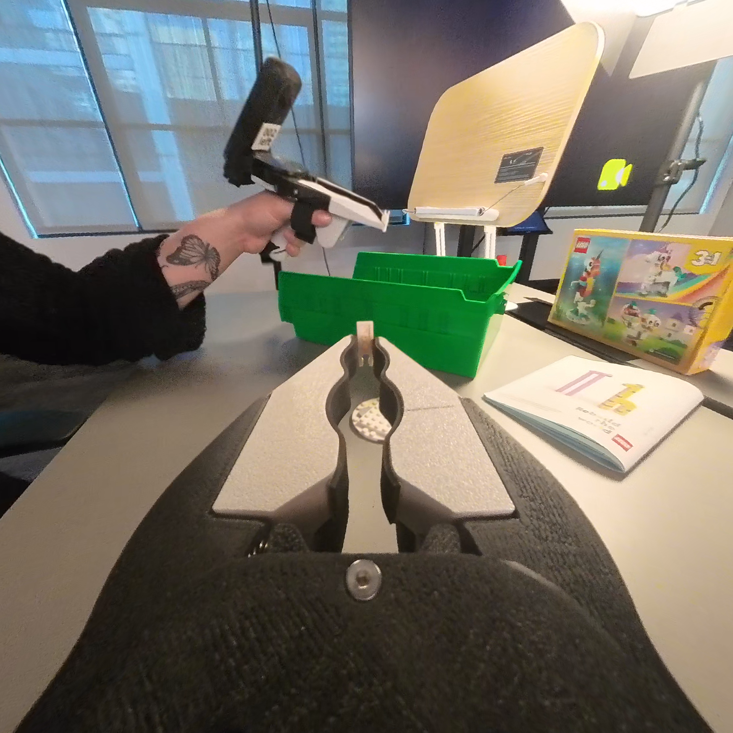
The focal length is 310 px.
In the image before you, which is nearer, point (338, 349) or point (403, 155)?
point (338, 349)

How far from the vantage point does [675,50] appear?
465 millimetres

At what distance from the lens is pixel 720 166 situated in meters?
3.417

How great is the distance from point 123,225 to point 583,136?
3126 mm

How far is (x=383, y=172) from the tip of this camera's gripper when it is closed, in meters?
1.514

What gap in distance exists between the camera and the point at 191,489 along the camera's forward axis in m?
0.069

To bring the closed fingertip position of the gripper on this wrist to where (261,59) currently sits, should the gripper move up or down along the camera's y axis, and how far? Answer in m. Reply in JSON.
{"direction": "up", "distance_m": 0.747}

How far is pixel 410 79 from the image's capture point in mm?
1262

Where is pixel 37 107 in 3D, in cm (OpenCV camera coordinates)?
(-220.6, -173.8, 206.0)

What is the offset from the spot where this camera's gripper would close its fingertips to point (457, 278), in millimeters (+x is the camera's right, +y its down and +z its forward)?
(148, -129, 343)

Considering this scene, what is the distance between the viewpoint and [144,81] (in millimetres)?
2127

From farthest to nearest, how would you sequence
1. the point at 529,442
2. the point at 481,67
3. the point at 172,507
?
the point at 481,67
the point at 529,442
the point at 172,507

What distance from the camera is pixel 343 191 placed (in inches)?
14.21

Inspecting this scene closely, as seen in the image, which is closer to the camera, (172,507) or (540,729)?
(540,729)

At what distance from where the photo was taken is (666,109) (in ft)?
4.874

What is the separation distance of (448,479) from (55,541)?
0.253m

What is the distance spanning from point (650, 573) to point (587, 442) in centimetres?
9.3

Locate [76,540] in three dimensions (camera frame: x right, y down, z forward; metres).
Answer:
(-0.178, 0.107, 0.189)

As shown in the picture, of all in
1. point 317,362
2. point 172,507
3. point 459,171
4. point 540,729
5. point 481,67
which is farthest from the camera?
point 481,67

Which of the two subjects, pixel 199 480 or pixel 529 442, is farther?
pixel 529 442

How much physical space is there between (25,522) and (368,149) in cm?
156.8

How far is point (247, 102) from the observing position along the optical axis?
1.007 feet

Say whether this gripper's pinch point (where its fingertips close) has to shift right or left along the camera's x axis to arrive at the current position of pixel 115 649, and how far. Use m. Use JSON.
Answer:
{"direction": "left", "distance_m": 0.037}

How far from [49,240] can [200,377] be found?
120.39 inches

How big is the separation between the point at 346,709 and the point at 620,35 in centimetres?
79.6

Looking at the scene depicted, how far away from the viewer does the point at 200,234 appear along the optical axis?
1.144 feet

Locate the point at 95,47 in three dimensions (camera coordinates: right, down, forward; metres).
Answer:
(-1.769, -2.083, 2.008)
